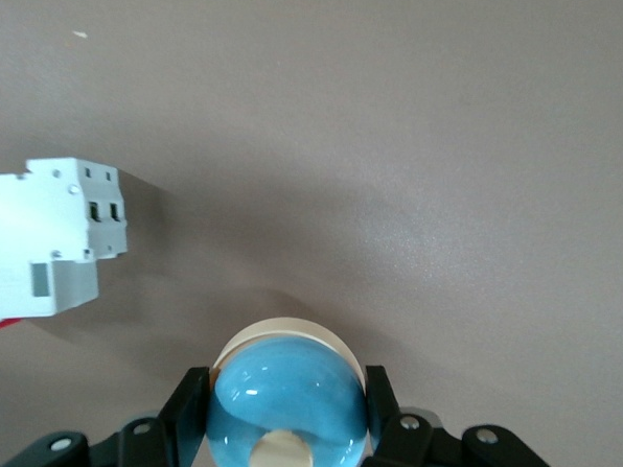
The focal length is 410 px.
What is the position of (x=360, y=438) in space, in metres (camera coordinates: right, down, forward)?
(0.017, 0.071, 0.138)

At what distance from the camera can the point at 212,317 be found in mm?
201

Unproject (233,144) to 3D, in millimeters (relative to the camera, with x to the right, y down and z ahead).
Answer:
(-38, -43, 197)

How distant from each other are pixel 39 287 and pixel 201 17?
0.14 metres

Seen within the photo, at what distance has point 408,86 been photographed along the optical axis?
0.639 feet

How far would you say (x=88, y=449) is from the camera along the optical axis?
107mm

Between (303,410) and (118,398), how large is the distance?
4.88 inches

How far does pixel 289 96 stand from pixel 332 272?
8.8 centimetres

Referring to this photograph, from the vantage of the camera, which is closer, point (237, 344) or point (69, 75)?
point (237, 344)

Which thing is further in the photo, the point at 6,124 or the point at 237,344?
the point at 6,124

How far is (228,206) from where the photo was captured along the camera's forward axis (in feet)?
0.65

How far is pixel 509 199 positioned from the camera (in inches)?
7.76

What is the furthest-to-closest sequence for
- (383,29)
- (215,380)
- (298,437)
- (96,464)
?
(383,29) > (215,380) > (298,437) > (96,464)

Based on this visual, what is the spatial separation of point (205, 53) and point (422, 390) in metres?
0.20

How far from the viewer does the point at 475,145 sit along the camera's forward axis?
19.6 centimetres

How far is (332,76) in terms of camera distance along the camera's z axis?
0.640 ft

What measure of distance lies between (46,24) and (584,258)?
0.29 metres

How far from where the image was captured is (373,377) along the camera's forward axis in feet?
0.46

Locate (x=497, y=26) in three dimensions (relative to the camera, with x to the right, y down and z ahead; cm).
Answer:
(8.9, -9.9, 19.3)

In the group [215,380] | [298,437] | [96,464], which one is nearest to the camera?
[96,464]

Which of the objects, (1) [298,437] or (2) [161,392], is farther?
(2) [161,392]

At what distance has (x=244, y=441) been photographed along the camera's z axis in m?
0.13

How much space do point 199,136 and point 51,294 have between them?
0.312 ft
